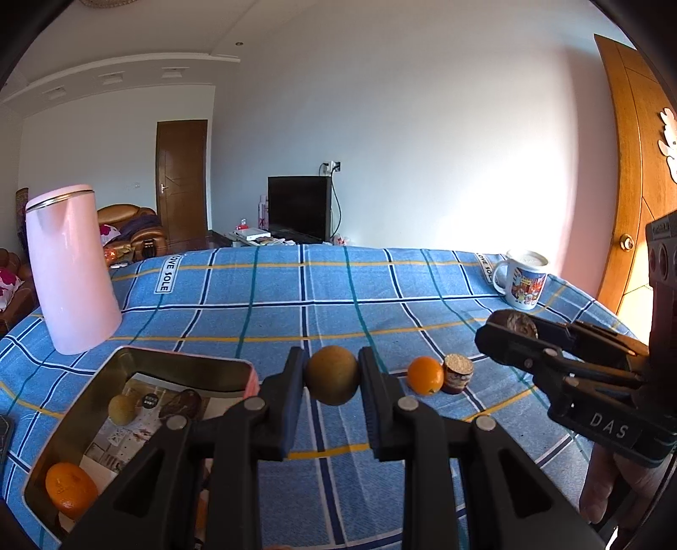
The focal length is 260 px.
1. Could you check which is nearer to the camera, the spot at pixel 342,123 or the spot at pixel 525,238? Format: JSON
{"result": "spot at pixel 525,238"}
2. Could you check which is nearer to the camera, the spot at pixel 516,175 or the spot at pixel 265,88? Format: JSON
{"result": "spot at pixel 516,175"}
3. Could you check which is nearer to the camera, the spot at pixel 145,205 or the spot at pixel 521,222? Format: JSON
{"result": "spot at pixel 521,222"}
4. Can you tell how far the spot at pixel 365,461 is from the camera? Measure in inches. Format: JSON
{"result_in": 6.3}
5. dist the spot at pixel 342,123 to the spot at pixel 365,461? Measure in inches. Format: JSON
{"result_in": 73.5}
